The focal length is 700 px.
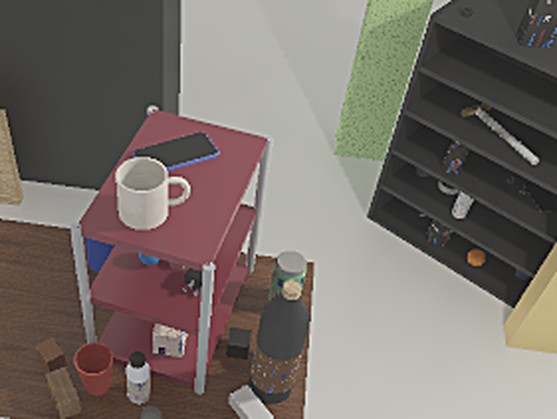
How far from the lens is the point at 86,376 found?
125.3 centimetres

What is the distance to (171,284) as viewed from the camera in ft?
4.24

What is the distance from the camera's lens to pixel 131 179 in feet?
3.80

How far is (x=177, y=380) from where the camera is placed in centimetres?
135.7

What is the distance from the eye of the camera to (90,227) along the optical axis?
1.13 m

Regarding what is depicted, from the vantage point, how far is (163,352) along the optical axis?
138.2cm

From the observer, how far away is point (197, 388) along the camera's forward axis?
133.9 cm

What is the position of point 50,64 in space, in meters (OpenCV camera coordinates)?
(-0.820, -0.516, 2.500)

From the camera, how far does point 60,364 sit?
1.34 metres

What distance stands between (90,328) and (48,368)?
0.415 feet

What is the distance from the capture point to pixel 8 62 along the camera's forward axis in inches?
98.59

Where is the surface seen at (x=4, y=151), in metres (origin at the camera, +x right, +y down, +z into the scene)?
(-1.041, -0.221, 2.596)

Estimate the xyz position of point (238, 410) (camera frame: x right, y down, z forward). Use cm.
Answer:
(-7.7, 38.5, 131.8)
